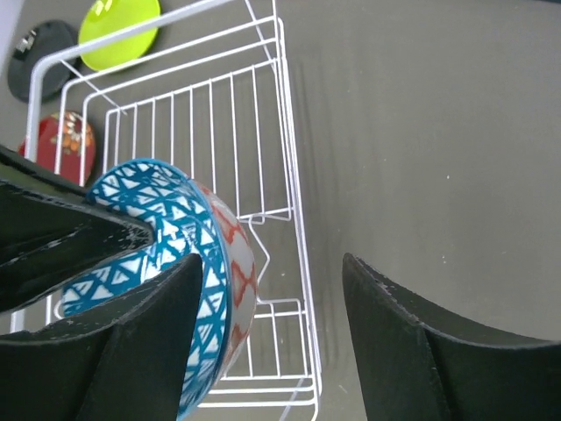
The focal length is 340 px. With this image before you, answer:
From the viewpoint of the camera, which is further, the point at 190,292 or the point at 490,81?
the point at 490,81

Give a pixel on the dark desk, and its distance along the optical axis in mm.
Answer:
(438,132), 370 mm

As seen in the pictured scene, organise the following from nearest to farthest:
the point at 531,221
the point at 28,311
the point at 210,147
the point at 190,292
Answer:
the point at 190,292 → the point at 531,221 → the point at 210,147 → the point at 28,311

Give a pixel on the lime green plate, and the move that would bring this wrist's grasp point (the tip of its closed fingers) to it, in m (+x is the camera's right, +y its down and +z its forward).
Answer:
[114,54], offset (-0.254, -0.266, 0.379)

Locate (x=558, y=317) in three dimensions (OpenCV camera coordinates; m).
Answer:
(0.252, 0.094, 0.307)

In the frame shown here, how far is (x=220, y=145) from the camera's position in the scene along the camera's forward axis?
446mm

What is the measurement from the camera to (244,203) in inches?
16.49

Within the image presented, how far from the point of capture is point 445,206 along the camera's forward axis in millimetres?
353

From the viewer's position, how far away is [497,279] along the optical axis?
12.87 inches

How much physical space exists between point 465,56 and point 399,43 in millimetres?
74

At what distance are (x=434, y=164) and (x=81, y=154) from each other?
48.6 centimetres

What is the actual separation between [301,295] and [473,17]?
368 mm

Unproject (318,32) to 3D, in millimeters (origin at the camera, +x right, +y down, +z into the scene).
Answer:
(49, -232, 439)

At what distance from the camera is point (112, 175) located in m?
0.169

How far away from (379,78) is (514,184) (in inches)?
7.29

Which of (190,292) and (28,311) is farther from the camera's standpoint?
(28,311)

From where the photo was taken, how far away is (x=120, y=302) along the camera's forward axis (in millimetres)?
91

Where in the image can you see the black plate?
(39, 54)

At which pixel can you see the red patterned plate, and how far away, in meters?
(70, 158), 0.516 meters

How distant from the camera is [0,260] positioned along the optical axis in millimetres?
153

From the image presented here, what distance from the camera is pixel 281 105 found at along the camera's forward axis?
1.410 ft
